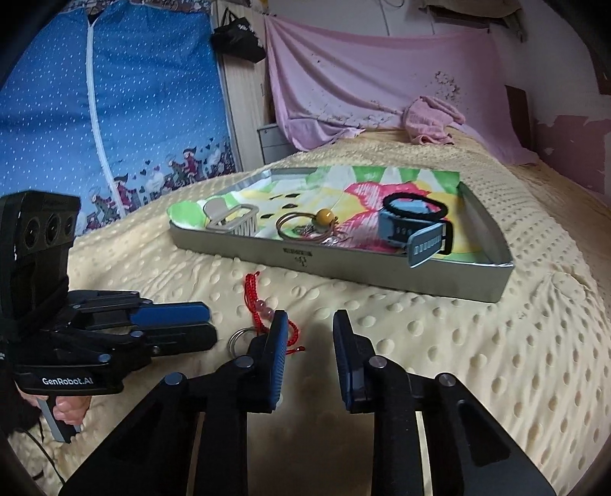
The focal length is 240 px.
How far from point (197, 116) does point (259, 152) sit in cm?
60.7

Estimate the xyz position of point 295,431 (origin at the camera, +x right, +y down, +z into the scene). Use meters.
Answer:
(-0.006, 0.083, 0.089)

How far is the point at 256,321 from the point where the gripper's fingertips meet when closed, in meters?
0.044

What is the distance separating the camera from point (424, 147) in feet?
2.412

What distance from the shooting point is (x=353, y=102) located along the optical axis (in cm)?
119.4

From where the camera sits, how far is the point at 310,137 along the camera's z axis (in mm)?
1249

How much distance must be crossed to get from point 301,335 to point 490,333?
0.401 feet

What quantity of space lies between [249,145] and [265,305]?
1.465 m

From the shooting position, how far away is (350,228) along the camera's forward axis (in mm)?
249

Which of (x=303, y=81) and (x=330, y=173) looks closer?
(x=330, y=173)

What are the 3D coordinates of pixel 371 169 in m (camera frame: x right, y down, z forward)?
(0.104, -0.142, 0.353)

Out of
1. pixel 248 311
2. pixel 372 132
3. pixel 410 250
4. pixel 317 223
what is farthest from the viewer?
pixel 372 132

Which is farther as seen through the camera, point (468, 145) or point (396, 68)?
point (396, 68)

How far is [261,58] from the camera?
3.554 feet

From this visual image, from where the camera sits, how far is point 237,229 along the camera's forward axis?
22.3cm

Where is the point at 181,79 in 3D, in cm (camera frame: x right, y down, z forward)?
(-58.4, -82.8, 73.7)

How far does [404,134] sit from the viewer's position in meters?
1.015

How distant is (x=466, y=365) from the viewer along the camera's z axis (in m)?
0.098

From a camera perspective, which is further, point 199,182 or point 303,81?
point 303,81

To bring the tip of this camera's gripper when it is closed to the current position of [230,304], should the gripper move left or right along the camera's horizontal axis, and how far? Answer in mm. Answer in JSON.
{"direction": "left", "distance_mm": 59}

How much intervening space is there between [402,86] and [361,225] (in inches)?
59.27

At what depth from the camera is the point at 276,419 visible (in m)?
0.095

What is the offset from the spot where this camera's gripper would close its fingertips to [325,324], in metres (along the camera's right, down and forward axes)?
(0.010, 0.005, 0.013)

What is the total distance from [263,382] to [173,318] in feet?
0.325

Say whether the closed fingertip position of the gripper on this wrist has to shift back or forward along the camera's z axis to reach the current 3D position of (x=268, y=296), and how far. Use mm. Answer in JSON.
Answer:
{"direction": "forward", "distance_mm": 41}

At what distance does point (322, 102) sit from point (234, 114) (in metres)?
0.549

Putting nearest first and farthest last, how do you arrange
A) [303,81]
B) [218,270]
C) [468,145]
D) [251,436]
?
1. [251,436]
2. [218,270]
3. [468,145]
4. [303,81]
